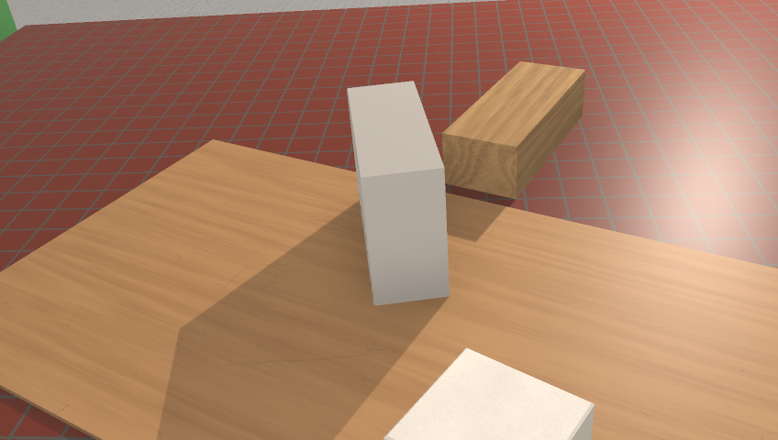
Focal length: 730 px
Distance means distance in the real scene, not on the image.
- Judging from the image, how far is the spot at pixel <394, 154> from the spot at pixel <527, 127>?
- roughly 5.6 inches
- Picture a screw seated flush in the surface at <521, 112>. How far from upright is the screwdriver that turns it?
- roughly 0°
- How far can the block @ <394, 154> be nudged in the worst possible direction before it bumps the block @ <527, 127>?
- roughly 0.9 inches
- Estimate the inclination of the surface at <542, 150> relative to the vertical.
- roughly 0°
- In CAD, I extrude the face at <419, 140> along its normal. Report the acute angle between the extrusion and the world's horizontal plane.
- roughly 90°
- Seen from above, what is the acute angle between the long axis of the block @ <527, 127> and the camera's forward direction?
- roughly 33°
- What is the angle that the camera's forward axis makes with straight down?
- roughly 57°
